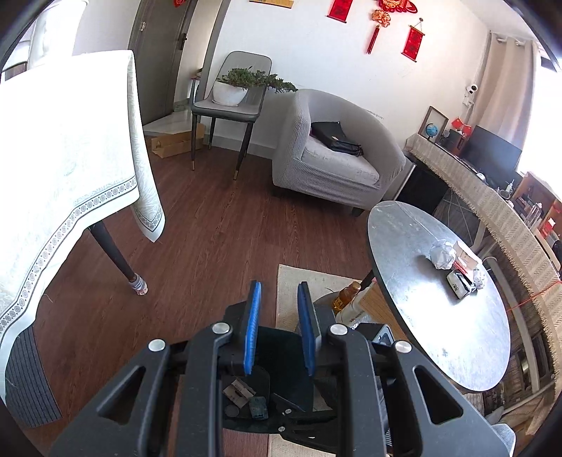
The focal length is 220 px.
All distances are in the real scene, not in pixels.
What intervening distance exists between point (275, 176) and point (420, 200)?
4.183ft

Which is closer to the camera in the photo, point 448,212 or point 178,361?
point 178,361

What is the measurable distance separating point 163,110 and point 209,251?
2.19 metres

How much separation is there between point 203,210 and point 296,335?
831 millimetres

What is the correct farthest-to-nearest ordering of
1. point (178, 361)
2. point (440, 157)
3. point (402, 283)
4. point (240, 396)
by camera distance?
point (440, 157) → point (240, 396) → point (402, 283) → point (178, 361)

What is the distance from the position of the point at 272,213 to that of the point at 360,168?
0.56 metres

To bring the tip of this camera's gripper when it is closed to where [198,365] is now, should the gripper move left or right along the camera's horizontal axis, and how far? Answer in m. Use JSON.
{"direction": "left", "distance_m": 0.026}

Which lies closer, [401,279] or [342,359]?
[342,359]

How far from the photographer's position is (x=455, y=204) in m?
1.38

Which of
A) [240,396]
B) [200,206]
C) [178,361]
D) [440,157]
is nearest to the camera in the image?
[178,361]

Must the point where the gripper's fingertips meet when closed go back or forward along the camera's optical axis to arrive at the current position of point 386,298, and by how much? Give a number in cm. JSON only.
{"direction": "forward", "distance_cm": 11.5}

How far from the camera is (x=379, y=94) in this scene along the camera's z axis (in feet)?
4.23

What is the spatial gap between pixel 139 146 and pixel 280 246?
2.535ft

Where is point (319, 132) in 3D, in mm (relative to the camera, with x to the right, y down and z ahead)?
(262, -646, 1264)

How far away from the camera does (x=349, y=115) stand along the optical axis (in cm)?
132.8

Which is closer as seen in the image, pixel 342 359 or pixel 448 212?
pixel 342 359

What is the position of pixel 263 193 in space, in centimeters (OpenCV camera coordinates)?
(-9.2, -24.4, 130.5)

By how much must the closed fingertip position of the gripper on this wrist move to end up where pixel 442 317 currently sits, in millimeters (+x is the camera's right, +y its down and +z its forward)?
(241, 90, 102)

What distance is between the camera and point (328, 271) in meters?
0.98

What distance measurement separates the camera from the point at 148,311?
600mm

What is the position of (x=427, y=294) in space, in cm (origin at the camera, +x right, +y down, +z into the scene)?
(22.7, 9.3, 26.2)

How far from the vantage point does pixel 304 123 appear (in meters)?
0.92

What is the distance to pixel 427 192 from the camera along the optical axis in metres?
1.48

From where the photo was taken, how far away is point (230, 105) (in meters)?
1.16

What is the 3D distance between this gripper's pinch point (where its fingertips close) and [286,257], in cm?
84.3

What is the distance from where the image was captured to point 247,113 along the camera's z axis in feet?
3.60

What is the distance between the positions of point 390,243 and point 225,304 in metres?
0.59
